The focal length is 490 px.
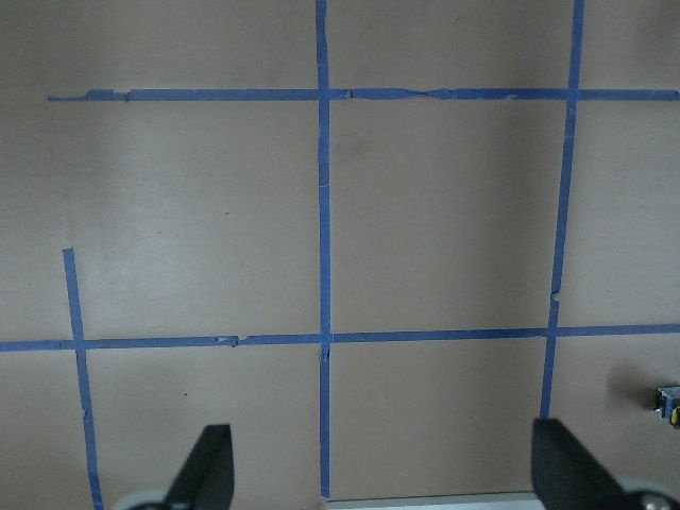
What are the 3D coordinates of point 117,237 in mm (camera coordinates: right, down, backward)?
(-216, -17, -474)

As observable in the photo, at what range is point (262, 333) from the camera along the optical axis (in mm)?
502

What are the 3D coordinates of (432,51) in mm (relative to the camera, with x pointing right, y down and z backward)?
(84, -188, -456)

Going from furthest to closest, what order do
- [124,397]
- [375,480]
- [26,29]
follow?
1. [375,480]
2. [124,397]
3. [26,29]

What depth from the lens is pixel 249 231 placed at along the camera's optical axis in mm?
480

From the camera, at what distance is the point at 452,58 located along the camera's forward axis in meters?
0.458

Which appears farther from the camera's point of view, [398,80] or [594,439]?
[594,439]

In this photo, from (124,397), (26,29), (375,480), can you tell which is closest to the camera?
(26,29)

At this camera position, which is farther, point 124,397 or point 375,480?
point 375,480

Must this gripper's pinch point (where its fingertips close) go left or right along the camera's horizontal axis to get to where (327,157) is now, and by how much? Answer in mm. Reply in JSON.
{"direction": "left", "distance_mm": 25}

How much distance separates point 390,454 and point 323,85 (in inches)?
15.32

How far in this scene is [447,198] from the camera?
1.590ft

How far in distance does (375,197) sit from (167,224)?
20.2cm

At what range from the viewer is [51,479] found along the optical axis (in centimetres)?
52.3

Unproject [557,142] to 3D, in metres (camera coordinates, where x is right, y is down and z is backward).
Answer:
(0.209, -0.109, -0.479)

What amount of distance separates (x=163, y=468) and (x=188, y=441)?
0.139ft

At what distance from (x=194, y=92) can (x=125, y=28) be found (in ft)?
0.261

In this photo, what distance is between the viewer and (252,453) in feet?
1.737

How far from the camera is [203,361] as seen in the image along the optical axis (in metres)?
0.505

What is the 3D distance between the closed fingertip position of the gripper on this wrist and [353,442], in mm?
400

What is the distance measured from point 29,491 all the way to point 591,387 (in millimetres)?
615

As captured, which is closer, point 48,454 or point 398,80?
point 398,80

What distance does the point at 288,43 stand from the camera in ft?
1.468

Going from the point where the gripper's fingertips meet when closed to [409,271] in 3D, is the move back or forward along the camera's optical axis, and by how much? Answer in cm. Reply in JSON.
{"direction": "forward", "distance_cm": 33.8}

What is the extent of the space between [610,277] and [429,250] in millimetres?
193

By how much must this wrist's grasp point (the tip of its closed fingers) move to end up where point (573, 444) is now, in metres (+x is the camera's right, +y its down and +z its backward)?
(0.047, -0.009, 0.034)

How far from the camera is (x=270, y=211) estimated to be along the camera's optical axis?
0.478 meters
